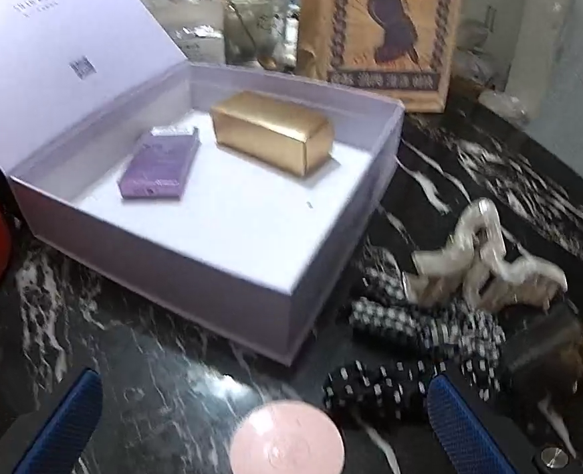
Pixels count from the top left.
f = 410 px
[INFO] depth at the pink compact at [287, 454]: 157 millimeters
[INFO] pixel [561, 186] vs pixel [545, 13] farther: pixel [545, 13]
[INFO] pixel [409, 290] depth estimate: 210 millimeters
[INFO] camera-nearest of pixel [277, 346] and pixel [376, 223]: pixel [277, 346]
